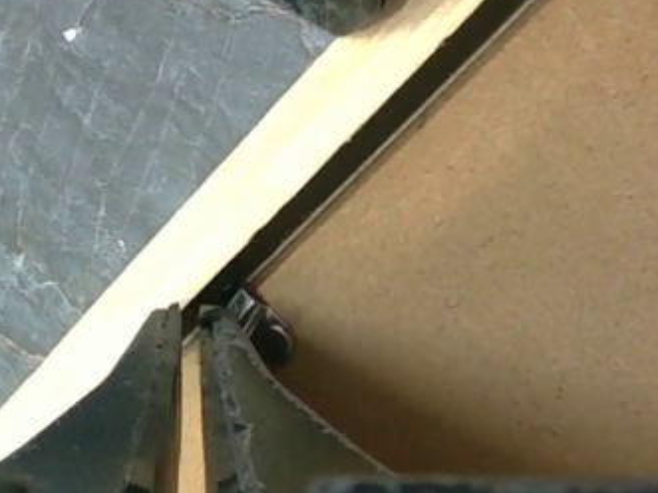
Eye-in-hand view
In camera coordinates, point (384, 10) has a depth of 0.129 meters.
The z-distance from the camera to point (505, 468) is 0.122 meters.
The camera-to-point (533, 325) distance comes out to 0.122 meters.
